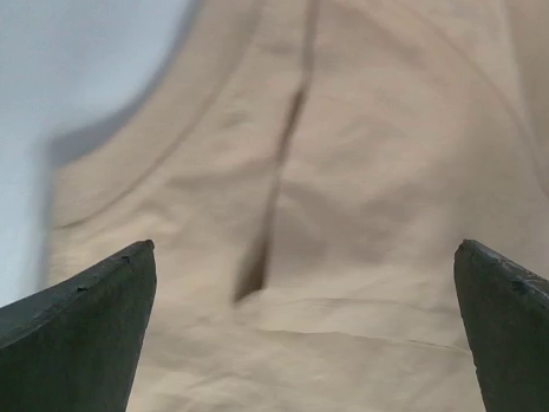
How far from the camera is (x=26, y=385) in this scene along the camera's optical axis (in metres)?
0.085

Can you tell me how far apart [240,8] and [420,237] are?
153 millimetres

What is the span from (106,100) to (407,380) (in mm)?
227

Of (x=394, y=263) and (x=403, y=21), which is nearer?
(x=403, y=21)

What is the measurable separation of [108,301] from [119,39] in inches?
5.11

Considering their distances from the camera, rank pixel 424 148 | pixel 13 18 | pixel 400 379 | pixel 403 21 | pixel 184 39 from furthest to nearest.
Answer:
pixel 400 379, pixel 424 148, pixel 403 21, pixel 184 39, pixel 13 18

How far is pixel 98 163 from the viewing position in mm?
216

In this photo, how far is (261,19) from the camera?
0.222 metres

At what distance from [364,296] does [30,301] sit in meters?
0.201

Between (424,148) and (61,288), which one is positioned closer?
(61,288)

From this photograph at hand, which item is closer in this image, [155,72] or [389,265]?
[155,72]

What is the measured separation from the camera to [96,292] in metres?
0.110

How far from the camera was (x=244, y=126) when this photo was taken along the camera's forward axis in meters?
0.232

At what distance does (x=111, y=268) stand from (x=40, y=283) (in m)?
0.119

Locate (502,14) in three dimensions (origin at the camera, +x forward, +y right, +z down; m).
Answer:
(0.258, 0.121, -0.102)

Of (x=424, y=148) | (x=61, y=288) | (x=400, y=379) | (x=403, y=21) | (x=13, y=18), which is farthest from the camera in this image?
(x=400, y=379)

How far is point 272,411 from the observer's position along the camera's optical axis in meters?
0.274

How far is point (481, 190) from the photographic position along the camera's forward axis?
11.14 inches

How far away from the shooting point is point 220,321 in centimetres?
25.2

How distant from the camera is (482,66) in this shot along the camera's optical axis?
0.262 metres

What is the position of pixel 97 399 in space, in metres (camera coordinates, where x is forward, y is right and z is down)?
(0.112, -0.037, 0.041)

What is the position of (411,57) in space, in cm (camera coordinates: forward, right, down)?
(24.9, 6.9, -7.5)

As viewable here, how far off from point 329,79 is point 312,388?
0.165 m
